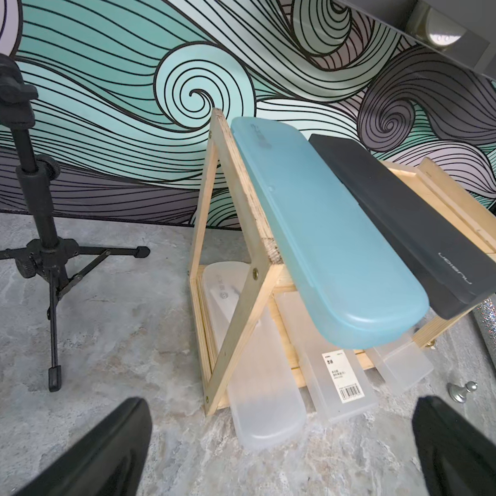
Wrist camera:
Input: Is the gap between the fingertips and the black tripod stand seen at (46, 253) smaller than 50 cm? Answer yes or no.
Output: Yes.
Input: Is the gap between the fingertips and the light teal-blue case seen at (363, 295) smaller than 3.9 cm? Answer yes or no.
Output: No.
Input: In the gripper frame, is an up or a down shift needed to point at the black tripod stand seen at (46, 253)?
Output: Down.
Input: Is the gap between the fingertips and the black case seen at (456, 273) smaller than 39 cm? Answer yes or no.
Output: Yes.
